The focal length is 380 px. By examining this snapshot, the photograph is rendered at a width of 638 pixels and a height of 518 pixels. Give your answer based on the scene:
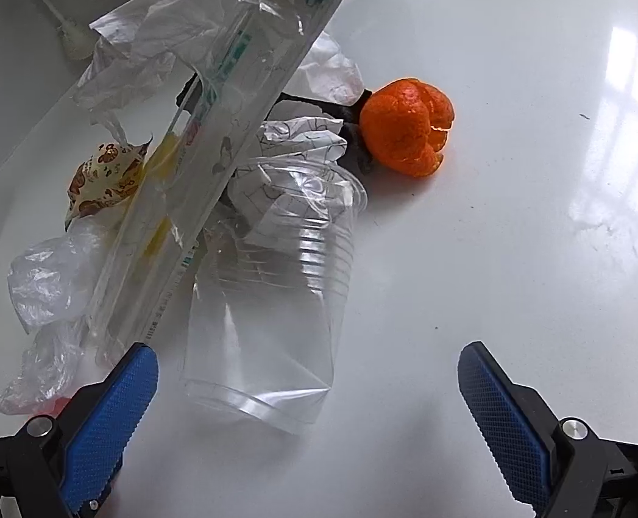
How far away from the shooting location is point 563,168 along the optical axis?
15.0 cm

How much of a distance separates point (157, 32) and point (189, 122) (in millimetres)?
43

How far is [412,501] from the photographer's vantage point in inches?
4.47

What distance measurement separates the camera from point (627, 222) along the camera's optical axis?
0.127m

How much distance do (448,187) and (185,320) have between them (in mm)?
147

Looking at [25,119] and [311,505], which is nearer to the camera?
[311,505]

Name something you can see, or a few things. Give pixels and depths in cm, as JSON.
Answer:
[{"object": "package", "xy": [215, 153], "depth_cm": 13.1}, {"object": "orange peel", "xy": [406, 125], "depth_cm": 14.7}, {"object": "bag", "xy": [50, 287], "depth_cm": 16.6}, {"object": "white counter", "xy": [520, 262], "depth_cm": 14.1}]

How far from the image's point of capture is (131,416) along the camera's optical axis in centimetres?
9.3

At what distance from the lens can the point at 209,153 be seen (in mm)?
134

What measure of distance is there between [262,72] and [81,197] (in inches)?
7.79

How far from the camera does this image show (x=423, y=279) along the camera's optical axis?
0.153m

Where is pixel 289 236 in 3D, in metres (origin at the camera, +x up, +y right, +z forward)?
(0.008, -0.011, 0.139)

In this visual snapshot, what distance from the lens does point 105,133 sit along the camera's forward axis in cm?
33.4

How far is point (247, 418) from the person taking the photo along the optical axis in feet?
0.490

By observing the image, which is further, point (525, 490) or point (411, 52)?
point (411, 52)

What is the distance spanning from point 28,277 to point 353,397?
7.05 inches

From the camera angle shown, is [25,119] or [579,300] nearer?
[579,300]

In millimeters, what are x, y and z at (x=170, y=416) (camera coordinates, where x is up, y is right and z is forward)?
(-77, -72, 162)
